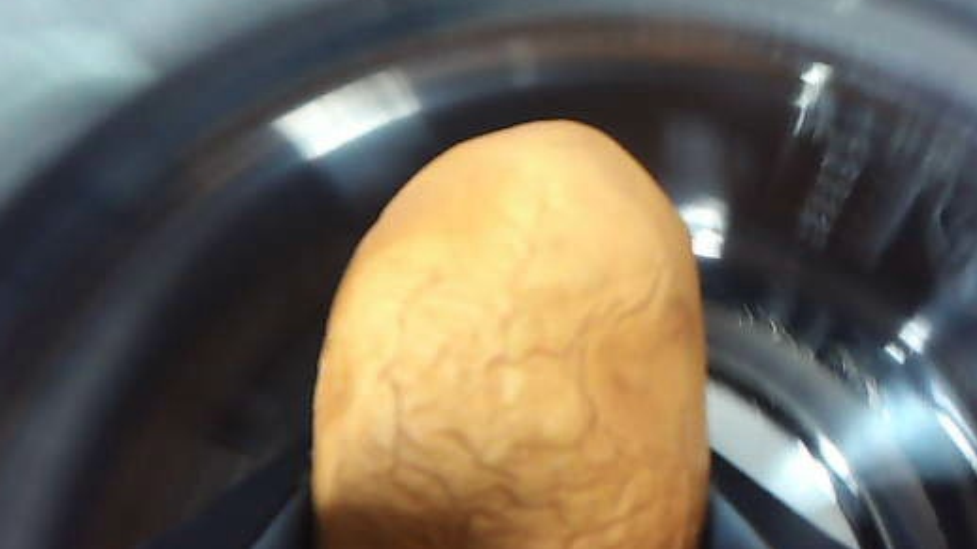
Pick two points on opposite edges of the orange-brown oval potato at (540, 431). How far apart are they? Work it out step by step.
True size ≈ 4.5 cm
Opposite edges: (316, 429), (704, 433)
Apparent size = sqrt((704 - 316)^2 + (433 - 429)^2) = 388 px
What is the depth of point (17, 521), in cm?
15.0
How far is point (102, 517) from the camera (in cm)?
16.1
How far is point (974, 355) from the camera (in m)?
0.162
